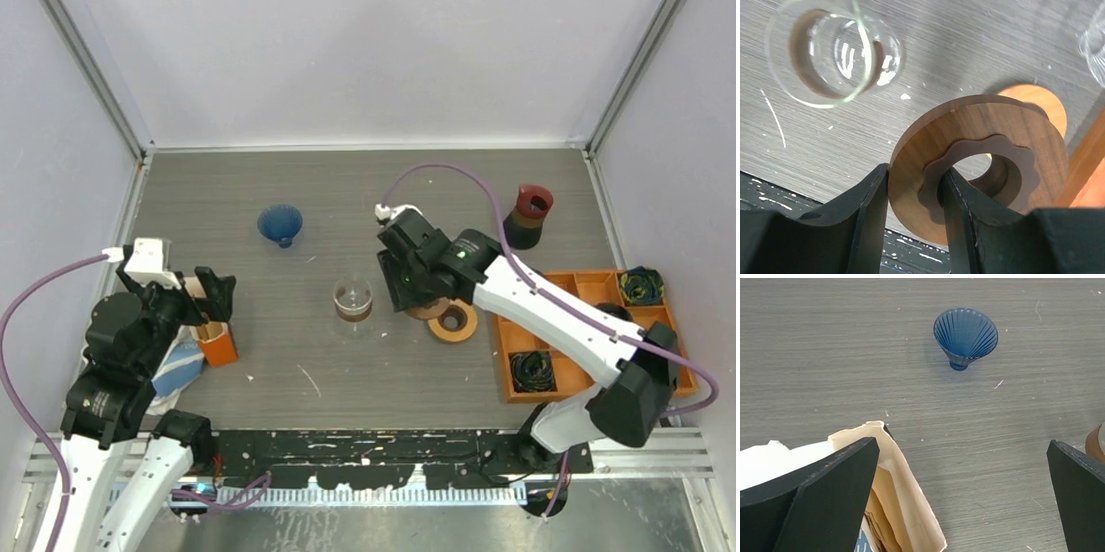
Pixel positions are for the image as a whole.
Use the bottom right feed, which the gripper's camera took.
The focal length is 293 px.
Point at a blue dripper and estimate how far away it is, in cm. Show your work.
Location: (965, 337)
Edges: (952, 308), (980, 358)
Size in pixels = √((980 − 952)² + (358 − 308)²) = 57 px
True size ≈ 8.5 cm
Distance from the camera = focal length × true size / size in pixels = 293 × 8.5 / 57 = 43.7 cm
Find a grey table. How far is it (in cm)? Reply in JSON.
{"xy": [814, 348], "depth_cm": 46.6}
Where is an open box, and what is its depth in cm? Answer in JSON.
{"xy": [912, 507], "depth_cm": 26.5}
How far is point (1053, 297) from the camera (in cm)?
60.6
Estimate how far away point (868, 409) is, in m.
0.433
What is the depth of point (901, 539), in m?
0.259
